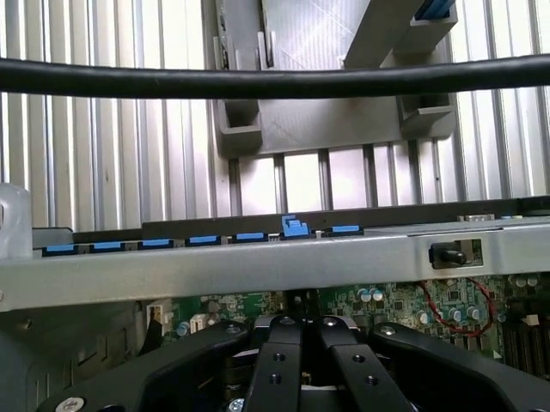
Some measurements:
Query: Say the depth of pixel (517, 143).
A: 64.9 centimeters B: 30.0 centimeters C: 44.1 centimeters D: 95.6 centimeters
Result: B
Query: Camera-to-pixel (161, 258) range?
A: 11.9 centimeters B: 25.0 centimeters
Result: A
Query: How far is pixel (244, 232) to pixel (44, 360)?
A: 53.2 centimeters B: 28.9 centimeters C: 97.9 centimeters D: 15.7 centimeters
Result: D
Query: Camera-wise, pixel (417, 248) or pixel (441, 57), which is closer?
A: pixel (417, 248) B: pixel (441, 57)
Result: A
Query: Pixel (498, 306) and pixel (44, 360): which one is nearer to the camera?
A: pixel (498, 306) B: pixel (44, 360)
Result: B
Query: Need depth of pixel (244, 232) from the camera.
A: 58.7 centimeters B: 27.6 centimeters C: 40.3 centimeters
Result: B
